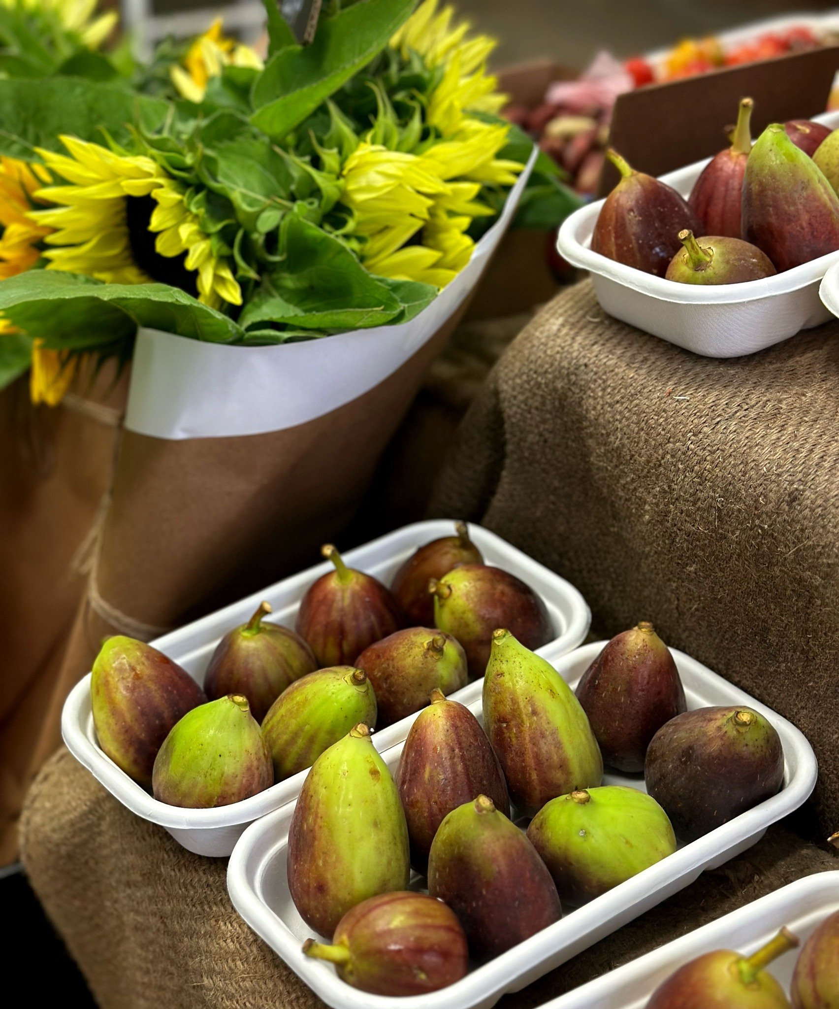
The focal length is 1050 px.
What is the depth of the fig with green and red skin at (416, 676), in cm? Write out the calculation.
Endpoints: (374, 690), (462, 647)
Physical size ≈ 4.8 cm
Size in the image = √((462 - 374)² + (690 - 647)²) = 98 px
Distance = focal length × physical size / size in the image = 1050 × 4.8 / 98 = 51.4 cm
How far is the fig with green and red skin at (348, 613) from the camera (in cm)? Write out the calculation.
Endpoints: (322, 545), (390, 634)
Physical size ≈ 6.0 cm
Size in the image = √((390 - 322)² + (634 - 545)²) = 112 px
Distance = focal length × physical size / size in the image = 1050 × 6.0 / 112 = 56.2 cm
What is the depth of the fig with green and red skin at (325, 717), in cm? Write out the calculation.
Endpoints: (265, 746), (370, 681)
Physical size ≈ 5.7 cm
Size in the image = √((370 - 265)² + (746 - 681)²) = 123 px
Distance = focal length × physical size / size in the image = 1050 × 5.7 / 123 = 48.7 cm
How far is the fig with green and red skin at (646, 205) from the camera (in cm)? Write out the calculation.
Endpoints: (610, 148), (664, 276)
Physical size ≈ 7.0 cm
Size in the image = √((664 - 610)² + (276 - 148)²) = 139 px
Distance = focal length × physical size / size in the image = 1050 × 7.0 / 139 = 52.9 cm
